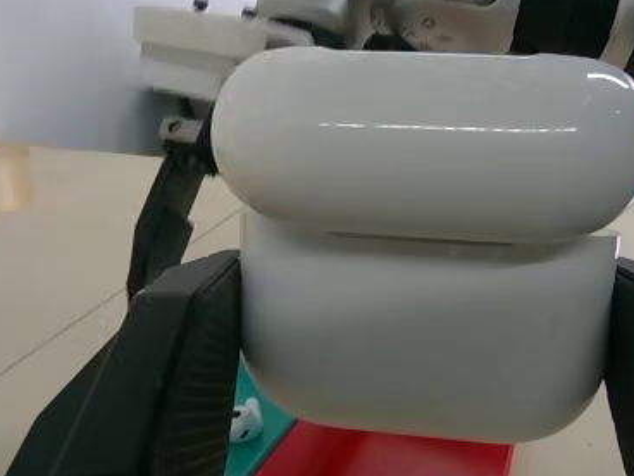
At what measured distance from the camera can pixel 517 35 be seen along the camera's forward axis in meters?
0.287

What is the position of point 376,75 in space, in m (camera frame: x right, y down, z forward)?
(0.007, -0.021, 0.086)

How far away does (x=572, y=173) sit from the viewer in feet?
0.254

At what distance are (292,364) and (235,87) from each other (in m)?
0.038

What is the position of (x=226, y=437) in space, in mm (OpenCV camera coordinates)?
(-11, 25, 87)

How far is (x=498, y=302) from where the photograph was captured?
8.5cm

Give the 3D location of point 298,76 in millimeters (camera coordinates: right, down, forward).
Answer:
(-2, -21, 87)

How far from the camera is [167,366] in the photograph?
70mm

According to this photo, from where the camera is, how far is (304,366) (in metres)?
0.093

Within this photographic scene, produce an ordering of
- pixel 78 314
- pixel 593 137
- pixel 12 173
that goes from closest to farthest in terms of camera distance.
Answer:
pixel 593 137 → pixel 78 314 → pixel 12 173

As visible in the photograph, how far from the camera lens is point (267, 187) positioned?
8.7 centimetres

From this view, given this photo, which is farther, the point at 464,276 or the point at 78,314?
the point at 78,314

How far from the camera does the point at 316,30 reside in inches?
11.09

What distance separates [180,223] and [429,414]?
22.3 cm

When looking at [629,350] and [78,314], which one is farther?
[78,314]

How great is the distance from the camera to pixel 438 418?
91 mm

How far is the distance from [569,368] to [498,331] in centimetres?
1.1

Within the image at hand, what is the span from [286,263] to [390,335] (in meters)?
0.017

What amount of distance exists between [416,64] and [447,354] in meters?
0.038

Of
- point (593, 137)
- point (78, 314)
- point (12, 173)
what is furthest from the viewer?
point (12, 173)

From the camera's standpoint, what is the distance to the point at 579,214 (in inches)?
3.13
